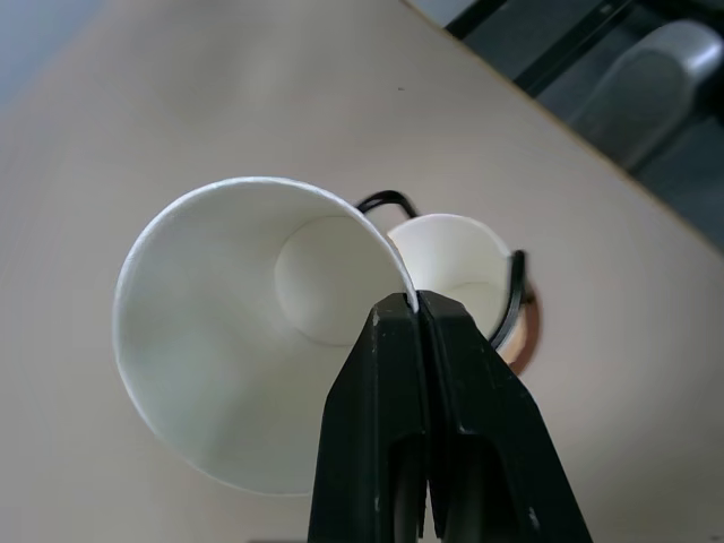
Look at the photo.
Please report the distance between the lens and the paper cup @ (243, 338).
Roughly 14.8 cm.
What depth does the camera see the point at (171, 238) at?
10.2 cm from the camera.
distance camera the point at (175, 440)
Depth: 10.4 cm.
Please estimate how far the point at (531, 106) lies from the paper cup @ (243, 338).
My estimate is 26.9 cm.
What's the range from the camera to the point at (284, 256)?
I'd estimate 15.8 cm.
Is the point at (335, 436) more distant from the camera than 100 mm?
no
